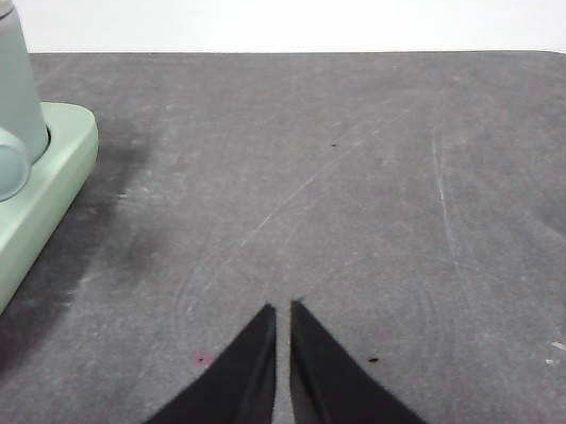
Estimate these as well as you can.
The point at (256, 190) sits 38.6cm from the camera.
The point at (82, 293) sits 28.9cm from the camera.
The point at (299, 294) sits 29.1cm from the camera.
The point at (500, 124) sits 49.6cm from the camera.
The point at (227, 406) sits 7.6cm from the camera.
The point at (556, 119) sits 50.9cm from the camera.
